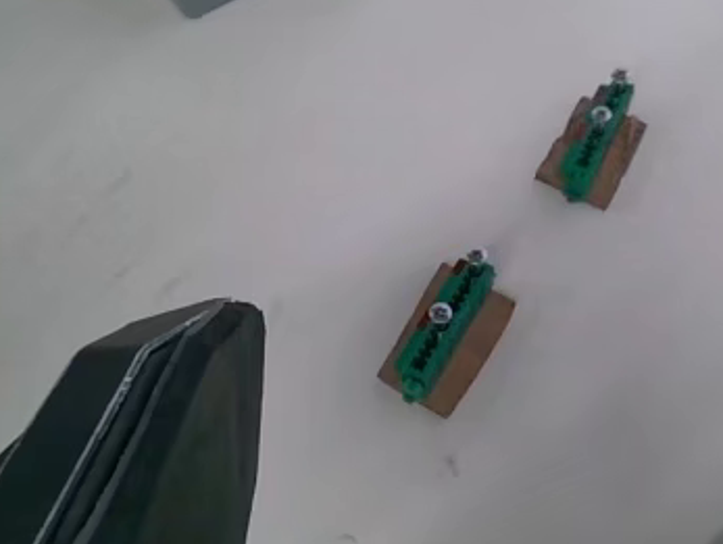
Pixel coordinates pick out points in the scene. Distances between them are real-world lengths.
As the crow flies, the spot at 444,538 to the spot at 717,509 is 0.08 m.
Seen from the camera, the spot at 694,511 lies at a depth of 0.22 m.
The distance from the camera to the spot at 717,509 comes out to 0.22 m.
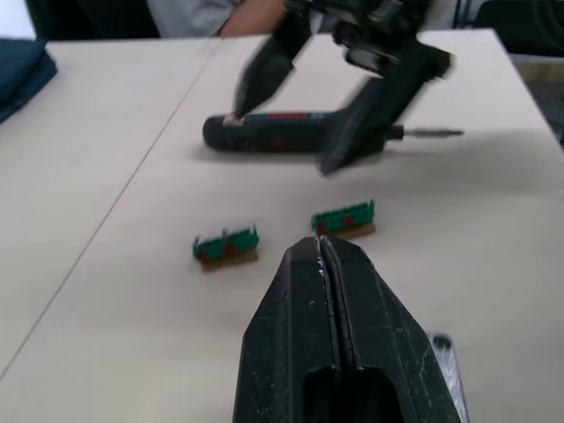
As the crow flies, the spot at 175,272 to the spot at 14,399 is 0.11 m.
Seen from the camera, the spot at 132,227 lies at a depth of 0.31 m.
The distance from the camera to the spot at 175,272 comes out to 0.27 m.
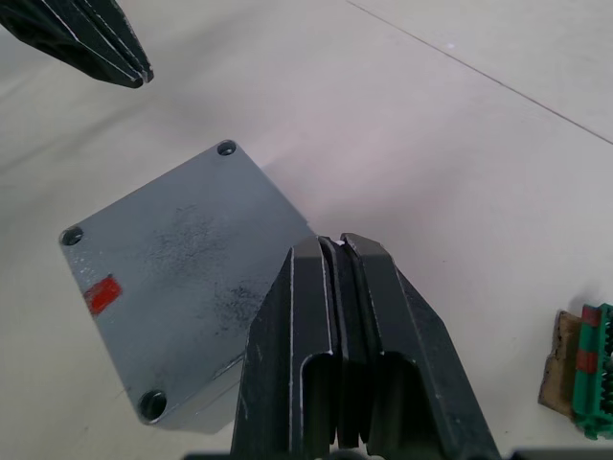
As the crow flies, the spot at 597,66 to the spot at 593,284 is 0.13 m.
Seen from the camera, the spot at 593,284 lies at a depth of 0.14 m.
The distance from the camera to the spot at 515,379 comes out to 0.13 m.
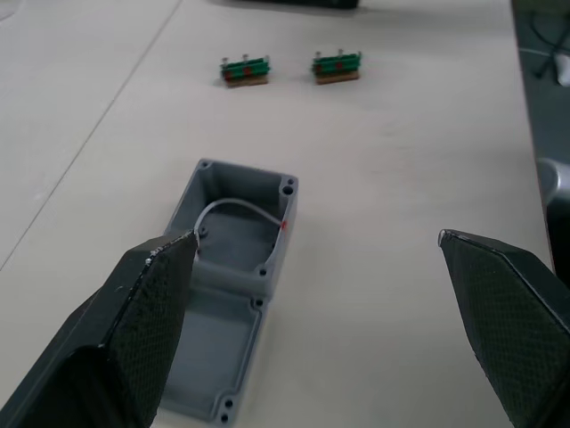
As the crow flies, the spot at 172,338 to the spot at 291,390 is 0.14 m.
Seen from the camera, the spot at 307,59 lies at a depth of 0.36 m.
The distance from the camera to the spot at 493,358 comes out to 0.08 m.
